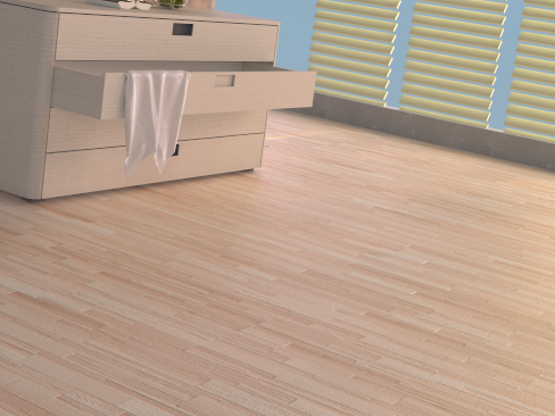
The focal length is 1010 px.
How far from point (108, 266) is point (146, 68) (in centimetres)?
114

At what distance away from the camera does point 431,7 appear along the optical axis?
5.39m

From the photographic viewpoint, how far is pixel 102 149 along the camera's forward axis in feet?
11.0

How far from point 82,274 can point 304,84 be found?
150 cm

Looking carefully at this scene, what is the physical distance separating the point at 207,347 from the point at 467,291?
0.92m

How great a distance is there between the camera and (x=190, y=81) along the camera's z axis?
3.30 m

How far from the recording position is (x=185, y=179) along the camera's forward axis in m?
3.82

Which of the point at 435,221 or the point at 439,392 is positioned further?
the point at 435,221

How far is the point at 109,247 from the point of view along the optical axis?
2.86 metres

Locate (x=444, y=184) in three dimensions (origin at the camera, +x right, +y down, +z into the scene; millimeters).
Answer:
(721, -99, 4334)

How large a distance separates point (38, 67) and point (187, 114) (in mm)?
495

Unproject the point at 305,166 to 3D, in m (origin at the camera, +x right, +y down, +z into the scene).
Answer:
(0.12, -0.18, 4.35)

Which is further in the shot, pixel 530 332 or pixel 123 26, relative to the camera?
pixel 123 26

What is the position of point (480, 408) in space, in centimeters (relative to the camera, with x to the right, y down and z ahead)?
(41, 41, 206)

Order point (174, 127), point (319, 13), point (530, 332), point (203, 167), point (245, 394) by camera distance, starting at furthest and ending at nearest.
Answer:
point (319, 13), point (203, 167), point (174, 127), point (530, 332), point (245, 394)

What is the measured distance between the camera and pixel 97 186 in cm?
338

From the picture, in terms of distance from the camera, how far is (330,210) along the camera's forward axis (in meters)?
3.60

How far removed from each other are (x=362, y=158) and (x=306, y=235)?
155 centimetres

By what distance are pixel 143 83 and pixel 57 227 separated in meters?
0.50

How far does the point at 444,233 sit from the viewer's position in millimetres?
3471

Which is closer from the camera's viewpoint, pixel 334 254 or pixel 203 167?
pixel 334 254

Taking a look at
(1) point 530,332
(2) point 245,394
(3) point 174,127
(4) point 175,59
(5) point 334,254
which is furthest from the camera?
(4) point 175,59

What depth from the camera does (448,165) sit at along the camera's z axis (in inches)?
190
